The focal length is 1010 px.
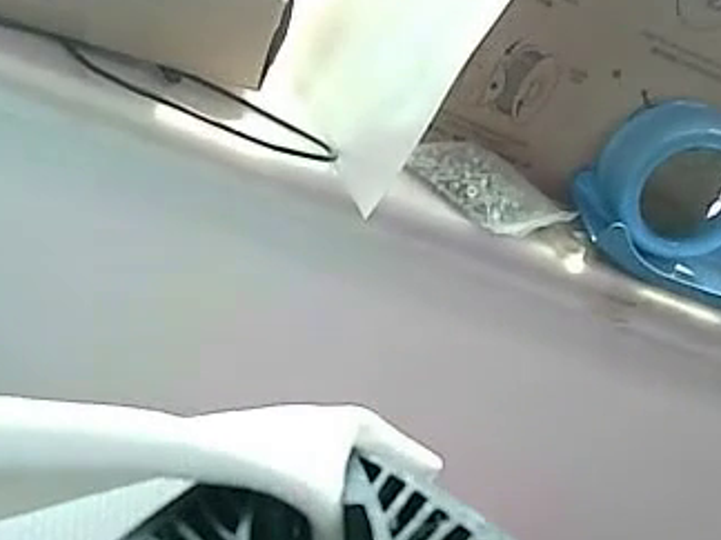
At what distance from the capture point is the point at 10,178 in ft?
1.54

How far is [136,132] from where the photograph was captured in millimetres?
456

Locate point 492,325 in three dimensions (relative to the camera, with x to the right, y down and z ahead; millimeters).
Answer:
(67, 28, 507)

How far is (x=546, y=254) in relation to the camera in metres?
0.49

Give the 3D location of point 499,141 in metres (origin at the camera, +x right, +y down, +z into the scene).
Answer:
(0.071, -0.066, 0.519)

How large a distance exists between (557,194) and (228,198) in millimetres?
176

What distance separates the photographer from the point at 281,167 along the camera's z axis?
0.46 m

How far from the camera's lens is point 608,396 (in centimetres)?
53.2

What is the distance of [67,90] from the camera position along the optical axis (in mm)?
449

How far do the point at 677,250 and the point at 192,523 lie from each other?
44.0cm

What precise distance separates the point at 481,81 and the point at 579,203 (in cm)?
8.0

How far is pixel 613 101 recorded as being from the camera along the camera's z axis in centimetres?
50.7

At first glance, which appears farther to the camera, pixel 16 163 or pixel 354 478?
pixel 16 163

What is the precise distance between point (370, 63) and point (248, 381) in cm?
17.8

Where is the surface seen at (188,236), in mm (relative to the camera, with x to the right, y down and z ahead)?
(-82, -16, 484)

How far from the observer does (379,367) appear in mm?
524

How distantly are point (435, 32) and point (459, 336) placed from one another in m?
0.16

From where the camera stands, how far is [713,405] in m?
0.53

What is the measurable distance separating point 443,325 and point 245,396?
0.11 meters

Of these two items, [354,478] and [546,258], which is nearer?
[354,478]

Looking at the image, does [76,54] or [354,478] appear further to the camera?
[76,54]
